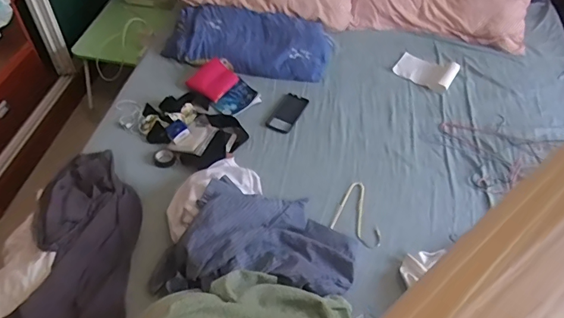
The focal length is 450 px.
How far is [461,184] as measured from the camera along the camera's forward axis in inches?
48.69

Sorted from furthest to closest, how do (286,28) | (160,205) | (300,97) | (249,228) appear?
(286,28) > (300,97) > (160,205) > (249,228)

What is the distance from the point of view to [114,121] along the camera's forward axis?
1326 millimetres

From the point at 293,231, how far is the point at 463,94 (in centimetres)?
83.2

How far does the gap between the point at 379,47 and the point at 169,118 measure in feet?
2.673

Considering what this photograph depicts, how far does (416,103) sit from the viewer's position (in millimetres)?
1426

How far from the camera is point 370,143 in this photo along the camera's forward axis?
1316 millimetres

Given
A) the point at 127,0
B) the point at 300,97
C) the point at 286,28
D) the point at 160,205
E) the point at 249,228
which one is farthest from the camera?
the point at 127,0

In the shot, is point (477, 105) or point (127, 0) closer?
point (477, 105)

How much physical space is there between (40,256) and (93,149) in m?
0.366

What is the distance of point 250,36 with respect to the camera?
1.573 meters

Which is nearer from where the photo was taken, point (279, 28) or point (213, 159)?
point (213, 159)

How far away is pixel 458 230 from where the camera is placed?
3.722ft

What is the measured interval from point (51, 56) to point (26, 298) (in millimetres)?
1306

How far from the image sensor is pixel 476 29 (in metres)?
1.656

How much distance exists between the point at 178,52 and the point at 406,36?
841 mm

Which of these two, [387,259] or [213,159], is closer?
[387,259]

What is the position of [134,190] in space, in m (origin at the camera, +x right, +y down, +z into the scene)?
(-0.386, 0.083, 1.164)

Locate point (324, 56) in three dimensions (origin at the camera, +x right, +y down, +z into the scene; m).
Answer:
(0.148, -0.358, 1.556)

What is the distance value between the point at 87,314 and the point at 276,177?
58.5 cm

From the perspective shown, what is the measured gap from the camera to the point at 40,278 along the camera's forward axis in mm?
973

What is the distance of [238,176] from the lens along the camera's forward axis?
3.795 feet

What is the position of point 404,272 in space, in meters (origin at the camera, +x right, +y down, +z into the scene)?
(0.279, 0.258, 1.016)
